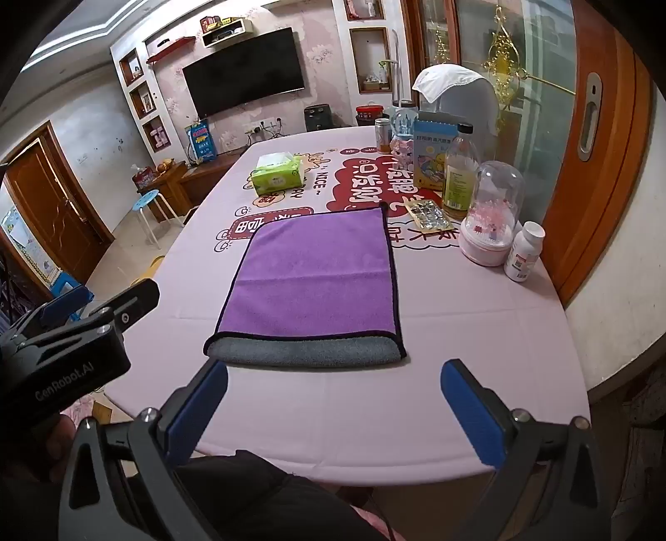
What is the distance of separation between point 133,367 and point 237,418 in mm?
274

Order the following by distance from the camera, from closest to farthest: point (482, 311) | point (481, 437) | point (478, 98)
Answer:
1. point (481, 437)
2. point (482, 311)
3. point (478, 98)

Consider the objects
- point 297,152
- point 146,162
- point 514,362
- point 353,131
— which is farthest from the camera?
point 146,162

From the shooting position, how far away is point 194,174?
2066mm

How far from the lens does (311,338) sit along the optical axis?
356 millimetres

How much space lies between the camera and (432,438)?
25.2cm

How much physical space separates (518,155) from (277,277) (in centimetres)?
83.1

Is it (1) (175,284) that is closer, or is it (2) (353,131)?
(1) (175,284)

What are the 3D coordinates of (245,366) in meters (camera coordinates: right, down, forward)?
(-0.132, 0.120, 0.351)

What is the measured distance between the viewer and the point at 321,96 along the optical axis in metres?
1.80

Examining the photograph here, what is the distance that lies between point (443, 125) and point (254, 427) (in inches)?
25.41

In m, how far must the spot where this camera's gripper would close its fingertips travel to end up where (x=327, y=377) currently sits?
0.21

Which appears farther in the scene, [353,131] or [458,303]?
[353,131]

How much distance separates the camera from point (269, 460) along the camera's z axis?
259 millimetres

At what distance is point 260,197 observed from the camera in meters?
0.66

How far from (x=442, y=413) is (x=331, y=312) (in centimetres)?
21.6

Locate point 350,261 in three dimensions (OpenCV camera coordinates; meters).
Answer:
(0.027, -0.042, 0.446)

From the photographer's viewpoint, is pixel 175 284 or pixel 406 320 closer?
pixel 406 320

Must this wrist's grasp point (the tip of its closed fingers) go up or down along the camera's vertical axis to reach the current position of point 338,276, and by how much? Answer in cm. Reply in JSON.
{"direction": "up", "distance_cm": 5.2}

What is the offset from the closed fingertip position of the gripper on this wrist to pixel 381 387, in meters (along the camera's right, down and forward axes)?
(0.058, 0.094, 0.176)

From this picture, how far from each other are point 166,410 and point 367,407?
268 millimetres

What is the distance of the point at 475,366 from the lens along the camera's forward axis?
0.975 ft

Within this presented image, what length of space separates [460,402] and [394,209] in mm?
500

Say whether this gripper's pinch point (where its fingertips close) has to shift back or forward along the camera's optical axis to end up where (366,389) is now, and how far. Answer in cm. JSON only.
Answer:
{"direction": "forward", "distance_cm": 17.8}

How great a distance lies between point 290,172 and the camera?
0.62 m

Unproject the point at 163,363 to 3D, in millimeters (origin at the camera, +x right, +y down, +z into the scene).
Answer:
(-310, 140, 370)

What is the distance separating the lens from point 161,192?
2038 mm
